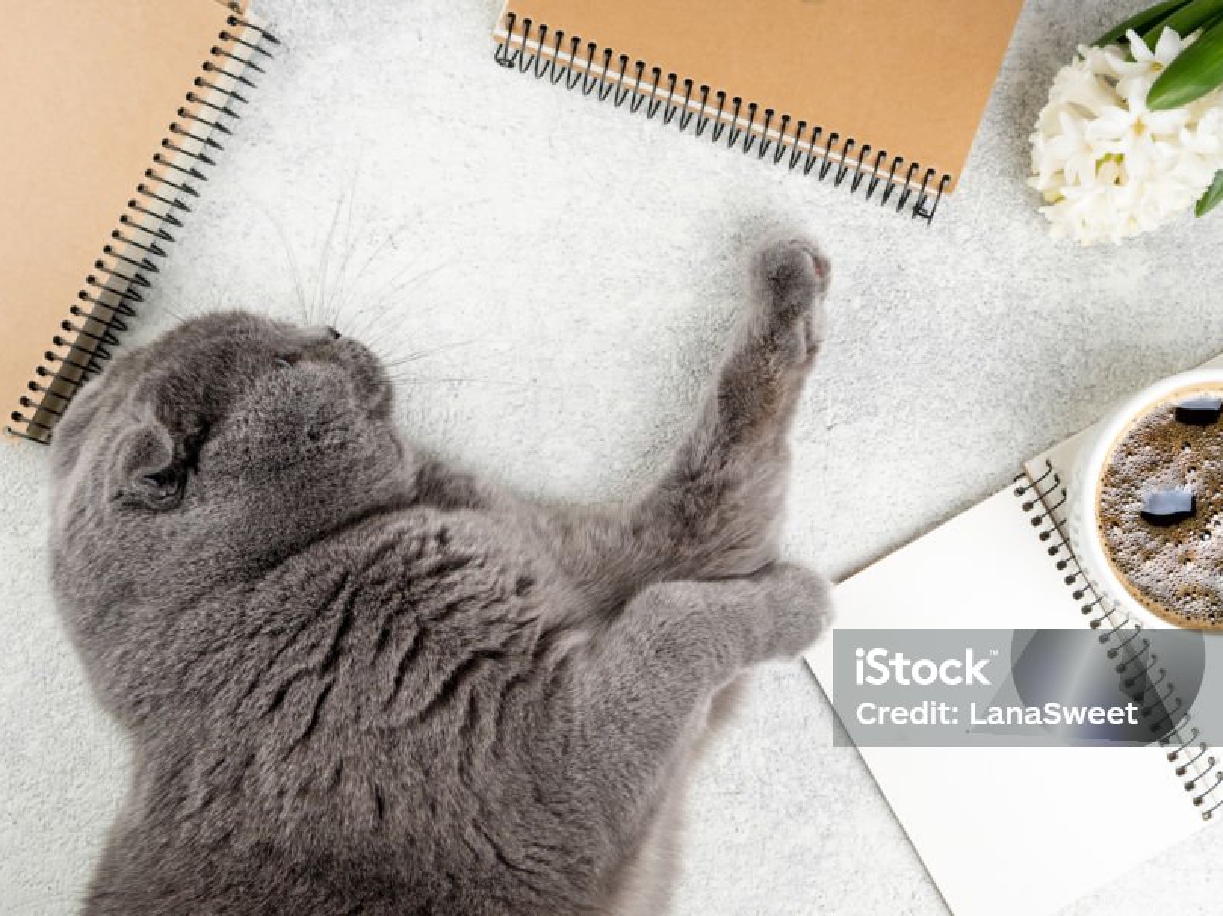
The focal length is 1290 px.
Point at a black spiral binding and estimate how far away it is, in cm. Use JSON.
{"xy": [718, 117], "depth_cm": 48.5}
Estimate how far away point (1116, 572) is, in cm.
44.2
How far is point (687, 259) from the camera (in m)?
0.50
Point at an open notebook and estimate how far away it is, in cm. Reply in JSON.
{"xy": [1068, 791], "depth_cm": 49.3}
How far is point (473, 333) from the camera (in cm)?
50.1
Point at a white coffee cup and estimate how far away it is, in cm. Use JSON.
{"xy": [1211, 380], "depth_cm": 43.7}
